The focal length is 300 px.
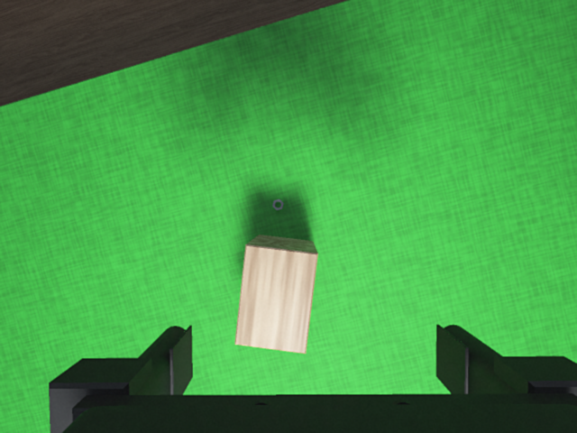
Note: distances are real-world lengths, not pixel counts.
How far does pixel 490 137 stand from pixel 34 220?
457mm

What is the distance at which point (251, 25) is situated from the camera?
1.03 m

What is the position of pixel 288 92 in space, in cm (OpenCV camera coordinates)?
(0.0, -12.0, 29.0)

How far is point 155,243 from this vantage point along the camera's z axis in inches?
11.83

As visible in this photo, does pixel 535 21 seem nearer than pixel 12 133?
Yes

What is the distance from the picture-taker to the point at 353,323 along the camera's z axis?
296 millimetres

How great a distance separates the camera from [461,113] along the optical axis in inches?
11.23

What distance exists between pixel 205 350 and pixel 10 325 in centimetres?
20.4

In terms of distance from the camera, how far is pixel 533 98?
283mm

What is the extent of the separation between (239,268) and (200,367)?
109mm

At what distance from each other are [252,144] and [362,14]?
161 millimetres

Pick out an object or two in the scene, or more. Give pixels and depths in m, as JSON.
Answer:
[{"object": "block", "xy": [277, 293], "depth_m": 0.221}, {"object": "nut", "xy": [275, 206], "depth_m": 0.295}]

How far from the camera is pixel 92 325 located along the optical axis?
30.6cm

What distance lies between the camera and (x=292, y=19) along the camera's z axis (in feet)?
0.94

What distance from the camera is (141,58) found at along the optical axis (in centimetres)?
104.8

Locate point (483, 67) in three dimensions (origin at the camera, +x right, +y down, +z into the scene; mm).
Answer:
(184, -141, 283)
